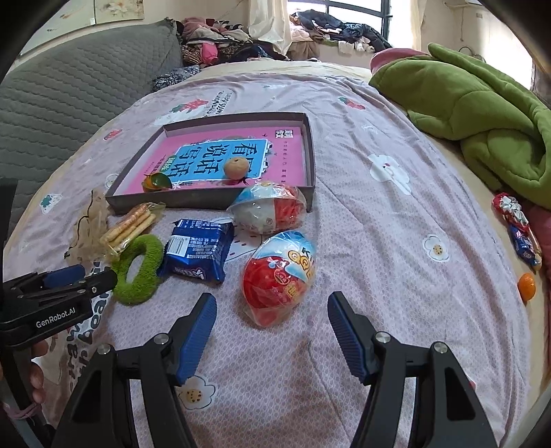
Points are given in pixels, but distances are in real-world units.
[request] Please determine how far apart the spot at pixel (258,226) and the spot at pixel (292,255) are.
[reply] 5.7 cm.
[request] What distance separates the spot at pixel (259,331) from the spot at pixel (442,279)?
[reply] 18.3 cm.
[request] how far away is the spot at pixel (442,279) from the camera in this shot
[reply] 16.0 cm.
